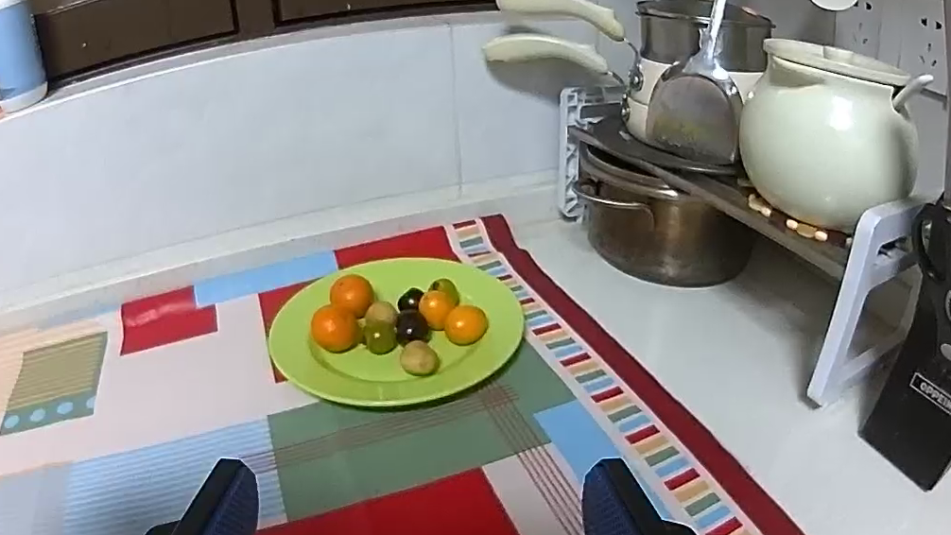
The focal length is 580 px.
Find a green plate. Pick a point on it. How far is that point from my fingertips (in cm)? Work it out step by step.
Where the fingertips would meet: pixel (424, 469), depth ≈ 12.9 cm
Green plate: pixel (355, 377), depth ≈ 46.6 cm
Forward = object depth - fingertip depth = 46.6 - 12.9 = 33.7 cm
Right of the fingertips ≈ -5.3 cm
Down from the fingertips ≈ 1.9 cm
Distance = √(forward² + right² + down²) = √(33.7² + (-5.3)² + 1.9²) = 34.2 cm
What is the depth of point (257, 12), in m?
0.55
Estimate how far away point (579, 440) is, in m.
0.39
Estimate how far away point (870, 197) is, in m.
0.32
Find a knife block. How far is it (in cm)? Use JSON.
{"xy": [902, 424], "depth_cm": 31.2}
